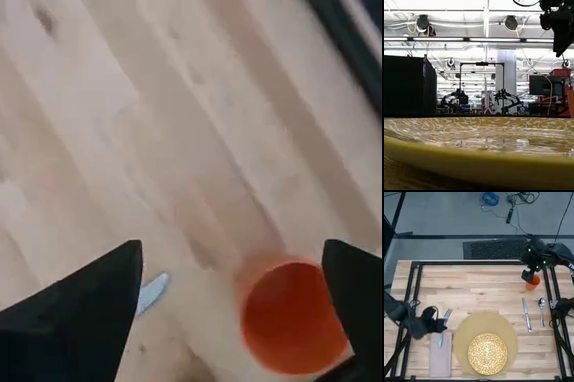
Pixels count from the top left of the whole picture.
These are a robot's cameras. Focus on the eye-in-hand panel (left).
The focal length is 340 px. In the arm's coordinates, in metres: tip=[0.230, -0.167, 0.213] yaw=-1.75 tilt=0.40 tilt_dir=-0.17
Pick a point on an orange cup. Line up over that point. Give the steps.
Orange cup: at (292, 314)
Where the gripper would land: (211, 223)
Gap right in the picture ≈ 0.062 m
Gap up in the picture ≈ -0.069 m
Picture right, in the arm's axes = (cos(yaw), sin(yaw)) = (cos(-1.75), sin(-1.75)) = (-0.178, -0.984)
Picture up, in the arm's axes = (-sin(yaw), cos(yaw)) = (0.984, -0.178)
Move = gap right × picture right + gap up × picture up = 0.062 × (-0.178, -0.984) + (-0.069) × (0.984, -0.178) = (-0.079, -0.049) m
Goal = tip + move = (0.230, -0.167) + (-0.079, -0.049) = (0.151, -0.216) m
Length of the move = √((-0.079)² + (-0.049)²) = 0.093 m
Lined up before moving (within 0.02 m)? 0.093 ≥ 0.02, so no
